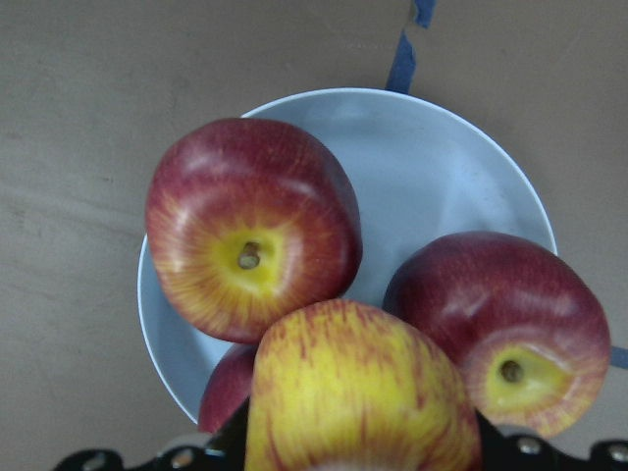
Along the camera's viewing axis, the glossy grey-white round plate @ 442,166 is 193 millimeters out.
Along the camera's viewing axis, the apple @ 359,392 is 102 millimeters out.
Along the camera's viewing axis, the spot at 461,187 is 196 millimeters out.
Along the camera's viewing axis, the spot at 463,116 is 197 millimeters out.
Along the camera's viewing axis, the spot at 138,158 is 205 millimeters out.
